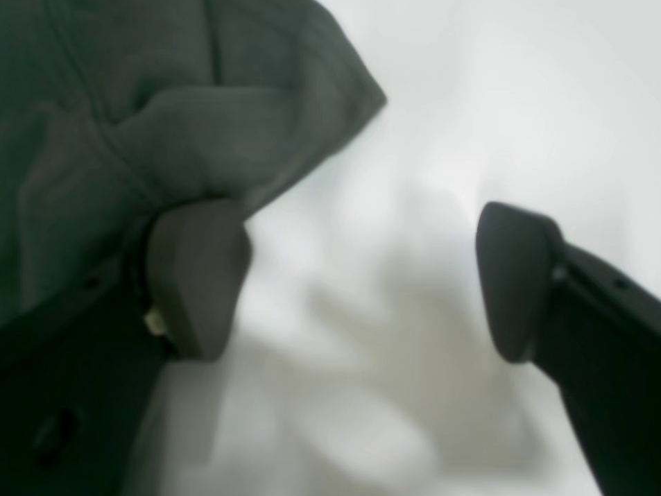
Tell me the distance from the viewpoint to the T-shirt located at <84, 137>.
0.120m, roughly.
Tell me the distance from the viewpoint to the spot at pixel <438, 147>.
0.139m, roughly.
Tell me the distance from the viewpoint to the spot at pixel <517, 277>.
0.081m, roughly.
